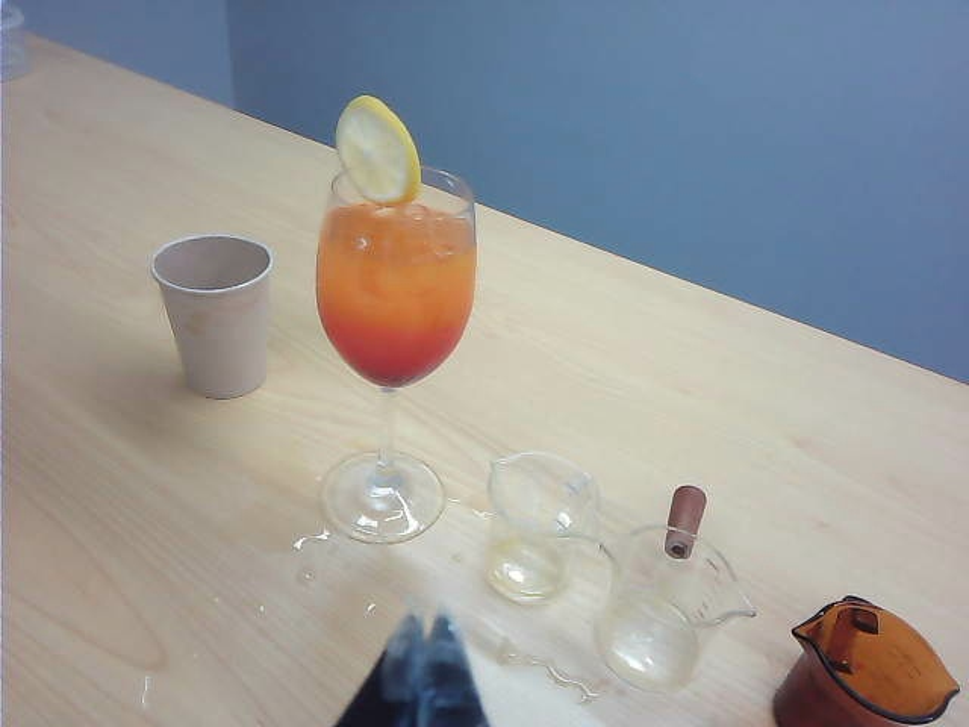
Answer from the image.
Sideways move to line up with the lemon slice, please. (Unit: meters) Left by 0.052 m.
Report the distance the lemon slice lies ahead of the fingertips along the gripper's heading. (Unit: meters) 0.267 m.
